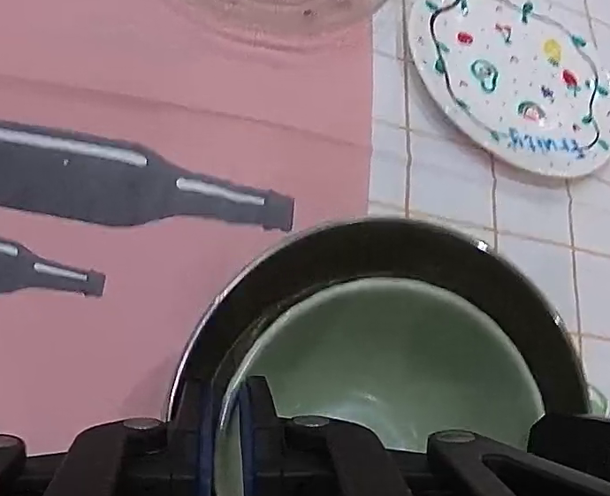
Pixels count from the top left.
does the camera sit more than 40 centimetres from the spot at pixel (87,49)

no

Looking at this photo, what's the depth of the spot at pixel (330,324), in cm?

18.4 centimetres

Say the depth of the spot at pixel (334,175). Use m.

0.307 metres

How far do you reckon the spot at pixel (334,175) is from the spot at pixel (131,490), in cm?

23.0 centimetres

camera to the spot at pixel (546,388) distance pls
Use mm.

189 millimetres

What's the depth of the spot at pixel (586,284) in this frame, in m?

0.322 metres

